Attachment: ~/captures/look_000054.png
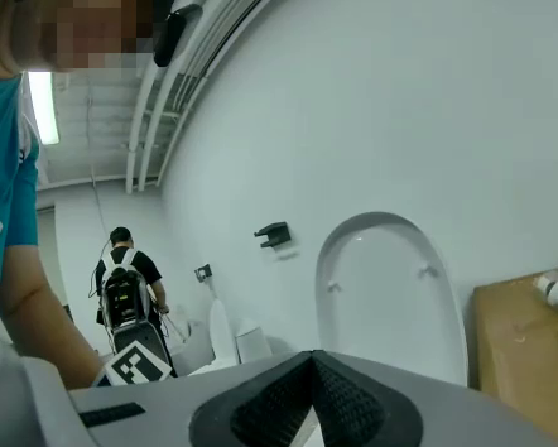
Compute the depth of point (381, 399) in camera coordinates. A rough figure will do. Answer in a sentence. The picture puts point (381, 399) at a depth of 5 centimeters.
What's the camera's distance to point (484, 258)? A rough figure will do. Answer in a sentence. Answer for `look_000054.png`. The depth of point (484, 258) is 37 centimeters.
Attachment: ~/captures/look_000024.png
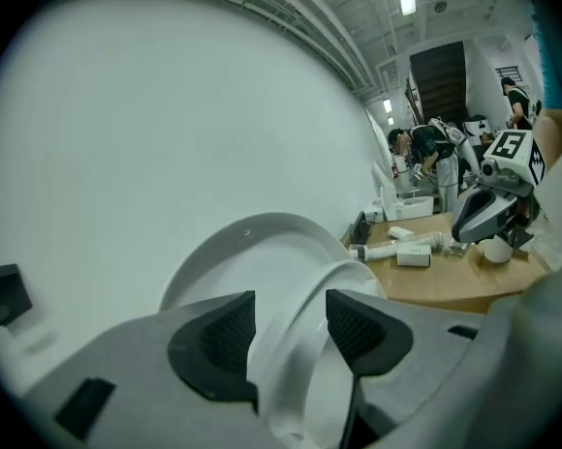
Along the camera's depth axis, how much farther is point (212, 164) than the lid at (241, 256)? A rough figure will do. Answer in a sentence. Seen from the camera, point (212, 164) lies further off than the lid at (241, 256) by about 20 centimeters.
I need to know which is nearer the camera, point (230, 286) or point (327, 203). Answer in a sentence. Between point (230, 286) and point (327, 203), the one that comes first in depth is point (230, 286).
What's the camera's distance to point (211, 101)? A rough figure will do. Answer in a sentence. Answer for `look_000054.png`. The estimated depth of point (211, 101) from the camera is 149 centimeters.
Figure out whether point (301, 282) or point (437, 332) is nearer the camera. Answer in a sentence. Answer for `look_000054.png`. Weighing point (437, 332) against point (301, 282) for camera distance, the nearer is point (437, 332).
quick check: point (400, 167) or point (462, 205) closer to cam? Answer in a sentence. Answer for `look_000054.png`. Between point (400, 167) and point (462, 205), the one that comes first in depth is point (462, 205).
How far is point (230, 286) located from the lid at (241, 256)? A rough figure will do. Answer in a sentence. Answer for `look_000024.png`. The Euclidean distance from point (230, 286) to the lid at (241, 256) measures 4 centimeters.
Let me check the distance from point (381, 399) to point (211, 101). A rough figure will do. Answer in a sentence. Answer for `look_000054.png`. Point (381, 399) and point (211, 101) are 190 centimeters apart.
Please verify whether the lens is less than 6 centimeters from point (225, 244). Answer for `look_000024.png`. nope
